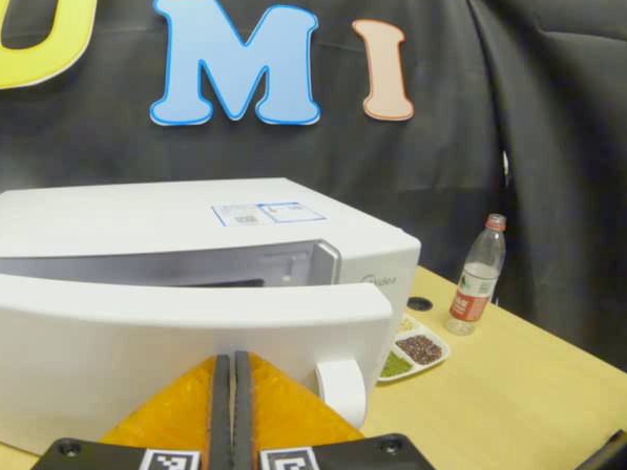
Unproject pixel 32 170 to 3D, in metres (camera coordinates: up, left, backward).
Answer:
(0.124, 0.490, -0.428)

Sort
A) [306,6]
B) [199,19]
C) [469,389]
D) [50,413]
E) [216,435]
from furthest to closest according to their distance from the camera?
1. [306,6]
2. [199,19]
3. [469,389]
4. [50,413]
5. [216,435]

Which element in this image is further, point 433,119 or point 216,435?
point 433,119

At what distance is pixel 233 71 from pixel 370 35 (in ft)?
1.302

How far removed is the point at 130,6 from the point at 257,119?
37.8 cm

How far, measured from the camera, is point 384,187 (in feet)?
2.681

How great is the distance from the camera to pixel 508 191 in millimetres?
963

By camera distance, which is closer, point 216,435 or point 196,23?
point 216,435

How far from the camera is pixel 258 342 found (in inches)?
5.69

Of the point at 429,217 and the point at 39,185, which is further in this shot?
the point at 429,217

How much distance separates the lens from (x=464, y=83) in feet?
2.925

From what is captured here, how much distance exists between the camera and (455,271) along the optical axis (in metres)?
1.047

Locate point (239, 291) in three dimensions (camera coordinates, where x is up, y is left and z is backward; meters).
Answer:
(-0.032, 0.035, -0.159)

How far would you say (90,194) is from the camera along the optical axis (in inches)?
12.56

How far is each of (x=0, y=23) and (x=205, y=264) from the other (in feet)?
2.191

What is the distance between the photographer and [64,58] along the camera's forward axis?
1.284 ft

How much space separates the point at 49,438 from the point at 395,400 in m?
0.397

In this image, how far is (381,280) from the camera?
9.82 inches

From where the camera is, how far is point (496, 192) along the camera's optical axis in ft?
3.417

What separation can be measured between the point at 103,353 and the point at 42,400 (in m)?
0.070

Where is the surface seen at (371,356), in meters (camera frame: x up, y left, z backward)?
(-0.073, -0.034, -0.168)

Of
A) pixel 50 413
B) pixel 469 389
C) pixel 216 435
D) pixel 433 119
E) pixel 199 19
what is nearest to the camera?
pixel 216 435

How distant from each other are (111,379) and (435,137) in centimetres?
94.2
